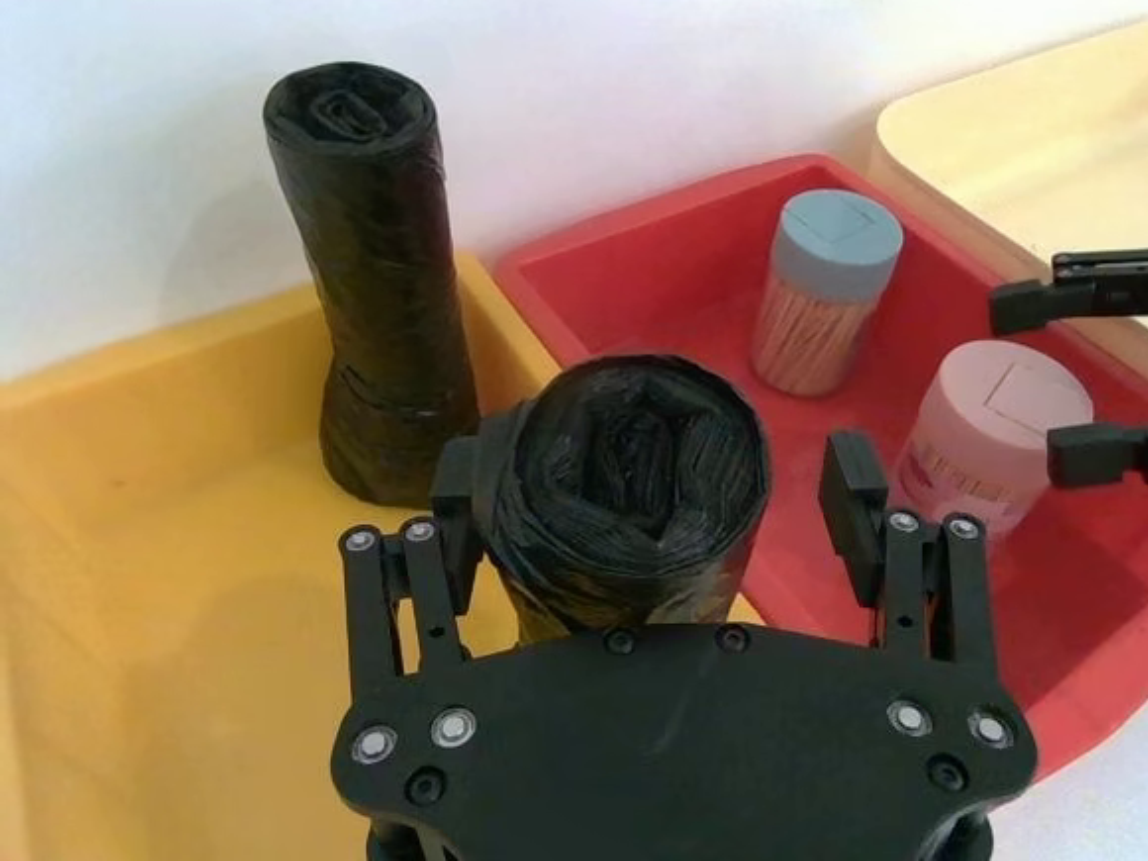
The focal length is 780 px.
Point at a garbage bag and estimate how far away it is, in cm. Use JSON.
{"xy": [353, 127], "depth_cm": 20.4}
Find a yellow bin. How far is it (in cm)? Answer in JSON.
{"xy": [173, 515], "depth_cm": 28.6}
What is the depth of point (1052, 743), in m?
0.20
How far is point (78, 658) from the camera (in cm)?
23.3
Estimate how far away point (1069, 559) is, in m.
0.31
